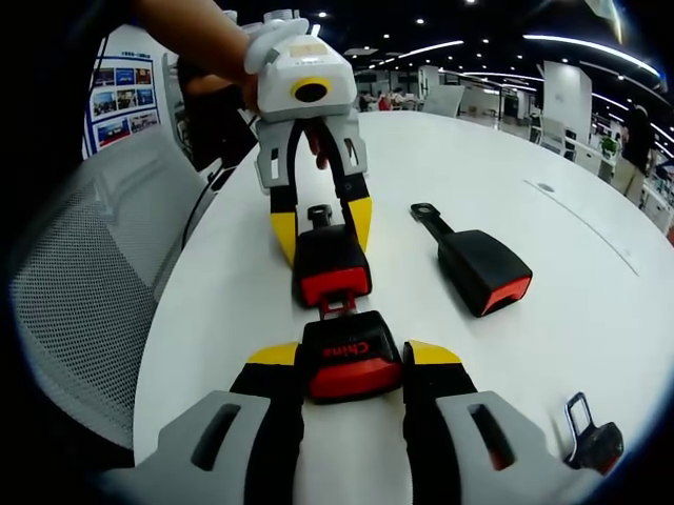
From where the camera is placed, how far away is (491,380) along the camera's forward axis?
0.10 m

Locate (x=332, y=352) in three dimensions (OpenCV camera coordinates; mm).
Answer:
(-6, 52, 102)

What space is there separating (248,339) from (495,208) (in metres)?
0.31

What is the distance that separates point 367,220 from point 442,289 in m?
0.09

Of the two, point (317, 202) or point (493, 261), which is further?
point (317, 202)

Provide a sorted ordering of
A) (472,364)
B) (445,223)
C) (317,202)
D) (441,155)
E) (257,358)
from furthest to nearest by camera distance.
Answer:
(441,155) > (317,202) > (445,223) > (472,364) > (257,358)

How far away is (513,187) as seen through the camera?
0.989 feet

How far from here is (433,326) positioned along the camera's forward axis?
13.5 cm

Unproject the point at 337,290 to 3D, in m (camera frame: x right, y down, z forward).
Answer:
(-0.005, 0.028, 0.148)

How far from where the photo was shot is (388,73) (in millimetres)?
5164

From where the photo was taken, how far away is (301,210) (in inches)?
11.09

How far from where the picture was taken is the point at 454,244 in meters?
0.16

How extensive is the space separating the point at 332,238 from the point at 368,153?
376 millimetres

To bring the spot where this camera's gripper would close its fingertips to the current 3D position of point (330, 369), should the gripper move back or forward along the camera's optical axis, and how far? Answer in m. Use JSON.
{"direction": "back", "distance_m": 0.029}

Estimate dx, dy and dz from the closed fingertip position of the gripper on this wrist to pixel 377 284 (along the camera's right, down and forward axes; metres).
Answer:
(0.022, -0.034, 0.046)

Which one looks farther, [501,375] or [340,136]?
[340,136]

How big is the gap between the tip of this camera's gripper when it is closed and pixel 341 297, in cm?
3.8

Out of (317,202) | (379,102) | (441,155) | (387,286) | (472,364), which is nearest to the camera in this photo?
(472,364)

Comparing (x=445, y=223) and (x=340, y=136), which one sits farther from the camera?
(x=445, y=223)

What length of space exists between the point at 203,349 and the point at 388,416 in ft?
0.44

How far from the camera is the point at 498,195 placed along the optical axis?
0.28m

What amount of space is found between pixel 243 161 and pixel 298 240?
550 millimetres

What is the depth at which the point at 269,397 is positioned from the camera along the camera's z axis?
6.1cm

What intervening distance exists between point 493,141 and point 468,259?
2.492ft

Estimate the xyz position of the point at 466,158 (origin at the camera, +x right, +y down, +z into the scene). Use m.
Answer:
(0.279, -0.207, 0.427)

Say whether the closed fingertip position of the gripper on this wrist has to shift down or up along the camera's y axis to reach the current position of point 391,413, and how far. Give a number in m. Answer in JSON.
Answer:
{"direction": "down", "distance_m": 0.027}

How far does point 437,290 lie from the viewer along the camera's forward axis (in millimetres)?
158
